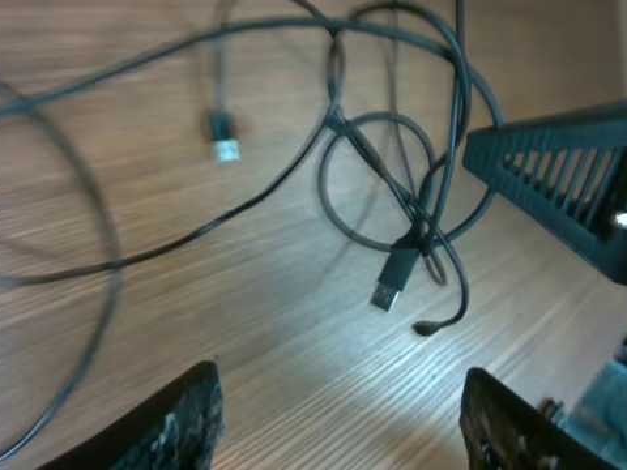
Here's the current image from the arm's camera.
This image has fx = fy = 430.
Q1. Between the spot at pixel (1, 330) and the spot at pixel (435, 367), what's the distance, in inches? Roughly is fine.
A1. 13 inches.

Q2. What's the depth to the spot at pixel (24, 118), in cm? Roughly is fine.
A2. 21 centimeters.

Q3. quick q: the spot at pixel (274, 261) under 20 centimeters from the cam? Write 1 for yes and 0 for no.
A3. 0

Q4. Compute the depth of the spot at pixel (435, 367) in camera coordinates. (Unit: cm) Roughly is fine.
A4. 40 centimeters.

